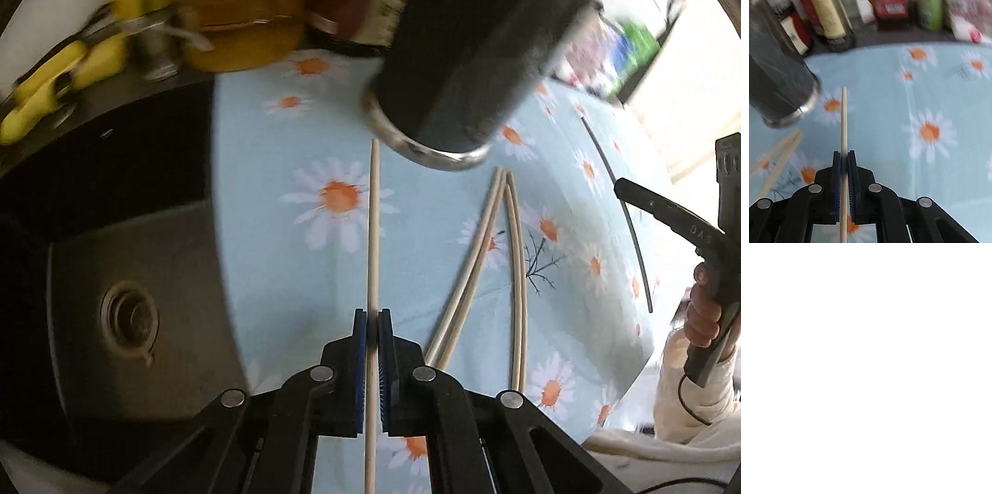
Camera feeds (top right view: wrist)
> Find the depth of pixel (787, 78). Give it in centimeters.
17.7 centimeters.
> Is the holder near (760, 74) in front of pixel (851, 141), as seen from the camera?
Yes.
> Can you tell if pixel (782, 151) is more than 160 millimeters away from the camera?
Yes.
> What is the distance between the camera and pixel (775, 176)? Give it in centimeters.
18.1 centimeters.
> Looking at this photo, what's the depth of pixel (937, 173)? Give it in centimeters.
16.1 centimeters.
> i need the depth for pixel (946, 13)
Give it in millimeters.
239 millimeters.
